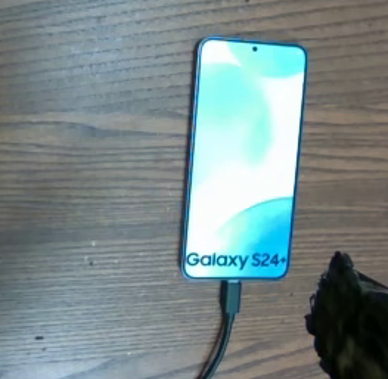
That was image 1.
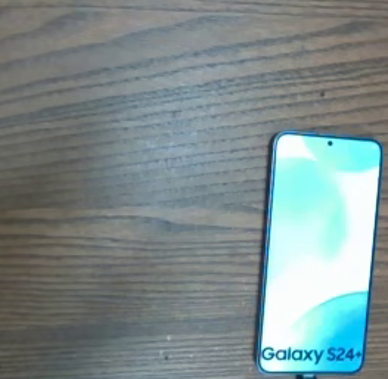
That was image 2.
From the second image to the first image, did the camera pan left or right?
right
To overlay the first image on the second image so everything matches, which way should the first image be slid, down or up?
down
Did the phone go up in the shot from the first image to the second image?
no
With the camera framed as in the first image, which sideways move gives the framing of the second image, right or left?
left
